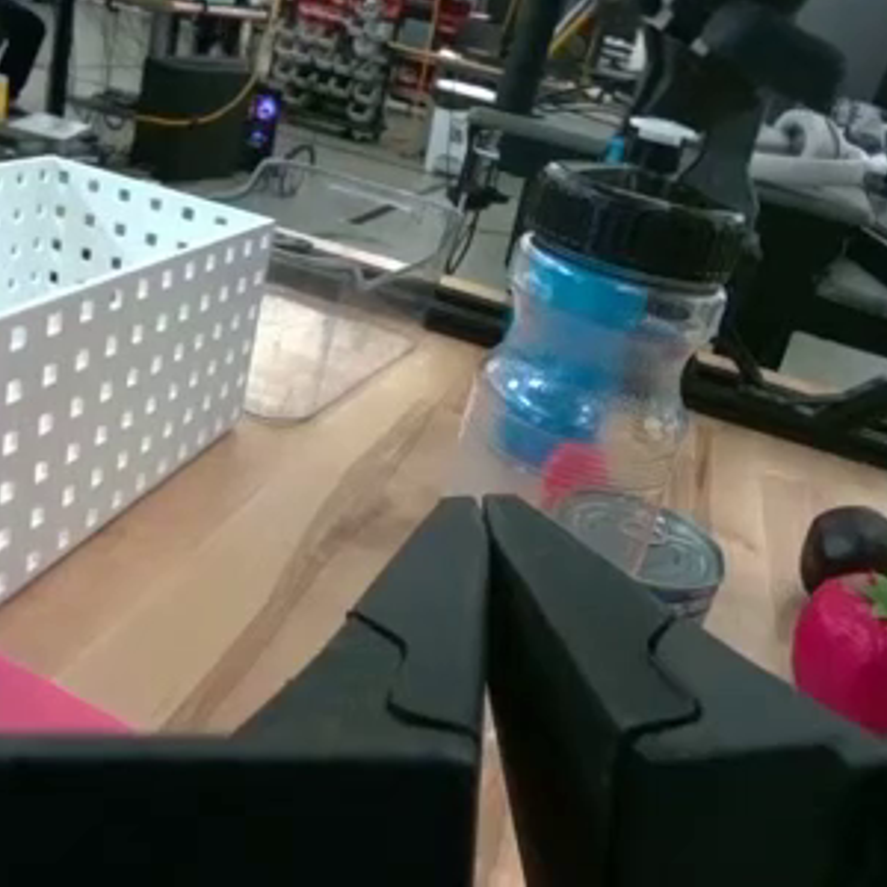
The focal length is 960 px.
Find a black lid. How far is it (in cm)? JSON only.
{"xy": [613, 217], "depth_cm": 27.8}
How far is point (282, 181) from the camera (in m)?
4.90
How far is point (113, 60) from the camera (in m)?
4.95
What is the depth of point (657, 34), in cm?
52.7
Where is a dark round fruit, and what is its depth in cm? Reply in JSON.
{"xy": [855, 542], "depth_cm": 47.8}
